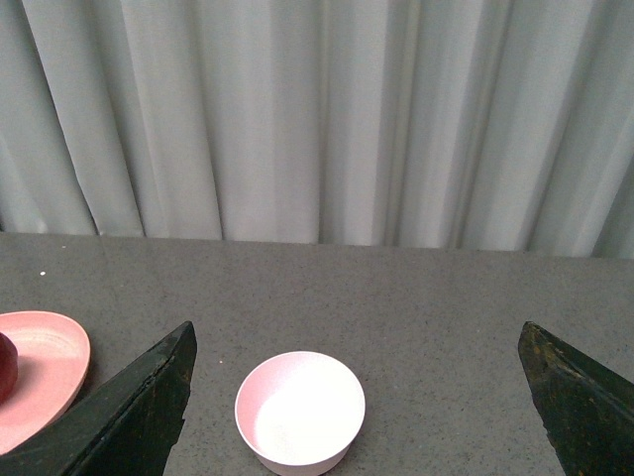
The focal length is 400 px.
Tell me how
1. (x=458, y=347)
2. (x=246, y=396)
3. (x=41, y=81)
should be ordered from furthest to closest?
(x=41, y=81)
(x=458, y=347)
(x=246, y=396)

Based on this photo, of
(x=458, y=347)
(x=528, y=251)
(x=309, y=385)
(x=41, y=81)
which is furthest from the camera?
(x=528, y=251)

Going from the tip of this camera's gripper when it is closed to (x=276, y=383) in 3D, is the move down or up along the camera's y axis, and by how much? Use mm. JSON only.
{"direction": "down", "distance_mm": 127}

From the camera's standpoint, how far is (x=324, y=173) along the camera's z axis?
2.168 feet

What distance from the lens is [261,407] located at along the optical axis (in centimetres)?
41.0

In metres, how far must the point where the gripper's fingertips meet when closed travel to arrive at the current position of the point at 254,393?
0.34

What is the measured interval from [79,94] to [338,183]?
1.329 ft

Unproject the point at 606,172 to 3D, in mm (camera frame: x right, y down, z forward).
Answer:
(449, -110, 606)

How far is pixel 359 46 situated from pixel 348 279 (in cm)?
33.5

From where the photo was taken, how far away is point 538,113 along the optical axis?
58.0 centimetres

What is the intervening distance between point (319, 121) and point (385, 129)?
102 mm

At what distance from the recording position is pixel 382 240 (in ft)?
2.37

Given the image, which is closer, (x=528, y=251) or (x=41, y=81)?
(x=41, y=81)

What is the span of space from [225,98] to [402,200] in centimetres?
34.2

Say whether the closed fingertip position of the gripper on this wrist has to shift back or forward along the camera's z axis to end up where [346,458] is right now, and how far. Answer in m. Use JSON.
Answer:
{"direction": "forward", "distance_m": 0.273}

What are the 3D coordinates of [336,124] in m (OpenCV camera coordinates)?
(0.029, -0.185, 0.615)

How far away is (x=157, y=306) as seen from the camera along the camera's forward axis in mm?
550

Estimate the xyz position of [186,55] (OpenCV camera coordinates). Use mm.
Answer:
(-181, -261, 543)

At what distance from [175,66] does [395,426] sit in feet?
1.75

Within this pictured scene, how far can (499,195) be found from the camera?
66.7 centimetres

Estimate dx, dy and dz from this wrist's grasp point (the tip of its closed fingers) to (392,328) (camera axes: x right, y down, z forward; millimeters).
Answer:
(91, 90, 419)

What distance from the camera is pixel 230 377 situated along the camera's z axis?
0.45 m

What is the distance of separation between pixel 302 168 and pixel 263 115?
10.1 cm

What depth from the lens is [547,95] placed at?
563mm

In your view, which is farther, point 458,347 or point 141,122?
point 141,122

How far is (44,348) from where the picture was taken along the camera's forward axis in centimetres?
47.3

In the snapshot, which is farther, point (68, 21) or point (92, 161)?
point (92, 161)
